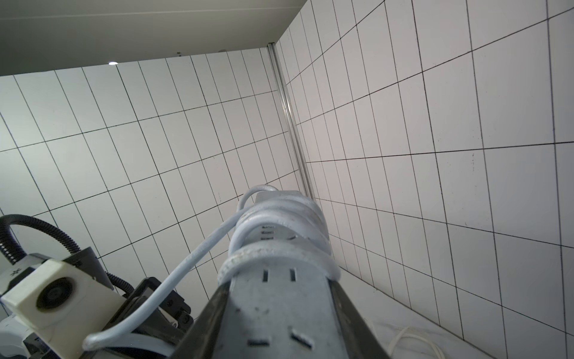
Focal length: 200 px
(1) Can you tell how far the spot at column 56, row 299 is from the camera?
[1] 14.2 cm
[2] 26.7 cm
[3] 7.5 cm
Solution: [1]
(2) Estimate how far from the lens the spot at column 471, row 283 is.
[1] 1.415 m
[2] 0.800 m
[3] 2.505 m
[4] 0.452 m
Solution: [4]
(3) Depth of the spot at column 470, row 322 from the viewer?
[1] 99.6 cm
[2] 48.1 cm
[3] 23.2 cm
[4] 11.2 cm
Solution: [2]
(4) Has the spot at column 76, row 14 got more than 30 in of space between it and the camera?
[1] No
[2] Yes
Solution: [1]
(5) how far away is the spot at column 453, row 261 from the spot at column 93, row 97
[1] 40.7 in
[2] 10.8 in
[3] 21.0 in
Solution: [1]
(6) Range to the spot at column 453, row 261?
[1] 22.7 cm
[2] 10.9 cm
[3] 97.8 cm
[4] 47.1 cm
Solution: [4]
